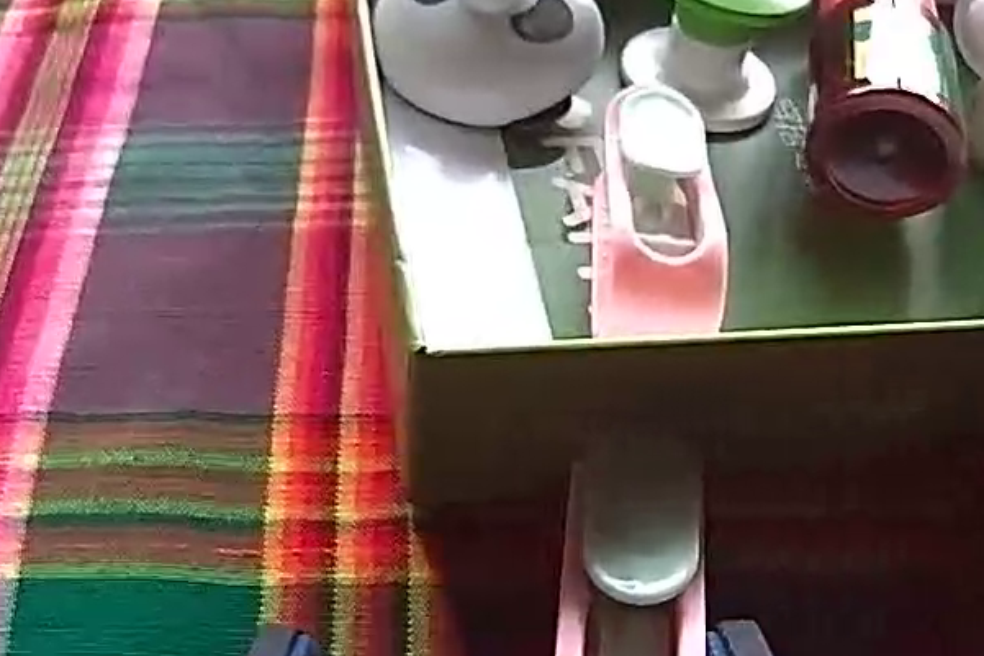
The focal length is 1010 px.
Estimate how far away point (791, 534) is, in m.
0.149
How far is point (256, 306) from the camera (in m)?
0.163
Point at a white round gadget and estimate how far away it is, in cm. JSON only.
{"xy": [488, 40], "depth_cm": 18.2}
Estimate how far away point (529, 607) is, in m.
0.138
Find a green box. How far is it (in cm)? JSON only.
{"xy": [914, 342], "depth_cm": 12.7}
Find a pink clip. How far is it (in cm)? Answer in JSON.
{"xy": [660, 220], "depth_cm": 15.2}
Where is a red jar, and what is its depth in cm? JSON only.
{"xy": [881, 89], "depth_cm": 16.4}
